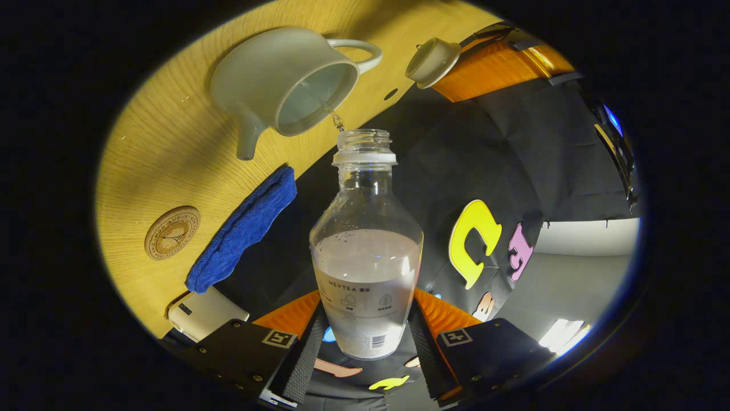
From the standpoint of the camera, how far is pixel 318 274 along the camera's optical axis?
8.7 cm

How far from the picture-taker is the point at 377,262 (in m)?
0.076

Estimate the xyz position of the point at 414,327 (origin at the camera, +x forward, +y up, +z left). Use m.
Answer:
(0.095, -0.089, -0.032)

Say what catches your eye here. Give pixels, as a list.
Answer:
- clear water bottle (367, 250)
- white teapot (268, 86)
- round cork coaster (171, 233)
- folded blue cloth (242, 231)
- teapot lid (432, 58)

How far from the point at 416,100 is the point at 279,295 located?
788 mm

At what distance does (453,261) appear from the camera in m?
0.513

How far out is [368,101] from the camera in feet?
1.263

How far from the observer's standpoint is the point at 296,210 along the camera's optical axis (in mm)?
405

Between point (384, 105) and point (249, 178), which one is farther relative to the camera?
point (384, 105)

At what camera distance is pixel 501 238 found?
25.96 inches

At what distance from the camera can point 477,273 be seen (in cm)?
58.8

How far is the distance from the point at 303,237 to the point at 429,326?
1.208ft

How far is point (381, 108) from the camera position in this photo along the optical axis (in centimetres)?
49.1

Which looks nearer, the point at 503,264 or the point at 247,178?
the point at 247,178

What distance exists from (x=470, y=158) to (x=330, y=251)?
662 mm

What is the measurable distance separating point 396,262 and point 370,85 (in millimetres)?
407

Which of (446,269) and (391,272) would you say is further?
(446,269)

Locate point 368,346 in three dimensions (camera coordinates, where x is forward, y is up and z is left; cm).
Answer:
(9.1, -10.7, -0.1)
